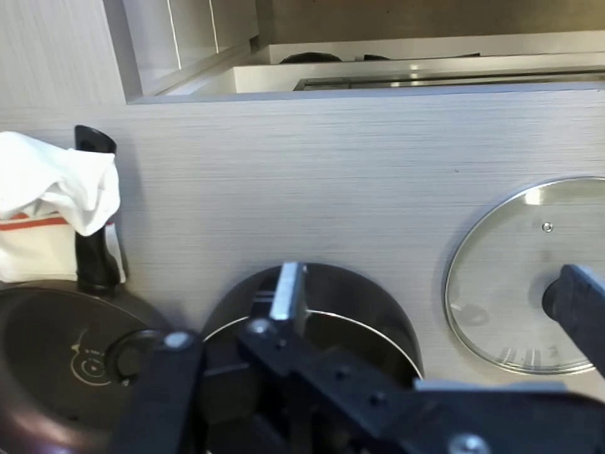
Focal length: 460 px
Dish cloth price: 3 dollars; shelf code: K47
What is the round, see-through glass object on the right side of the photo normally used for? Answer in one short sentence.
It is used to cover a pot or pan while cooking.
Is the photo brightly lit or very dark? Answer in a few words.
Brightly lit
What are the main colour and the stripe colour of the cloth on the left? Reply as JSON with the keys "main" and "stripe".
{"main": "white", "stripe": "red"}
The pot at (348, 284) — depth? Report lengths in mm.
468 mm or so.
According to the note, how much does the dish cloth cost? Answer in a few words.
3 dollars
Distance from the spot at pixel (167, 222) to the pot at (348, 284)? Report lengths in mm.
Around 208 mm.
